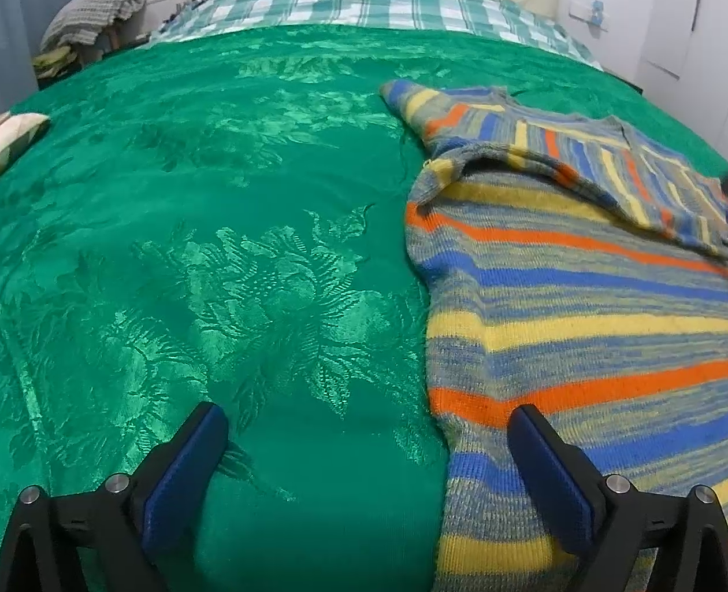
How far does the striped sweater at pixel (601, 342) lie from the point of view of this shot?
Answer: Around 11.2 cm.
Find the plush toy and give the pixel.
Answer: This photo doesn't show any plush toy.
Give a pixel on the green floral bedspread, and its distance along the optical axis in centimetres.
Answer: (196, 272), 13.0 cm
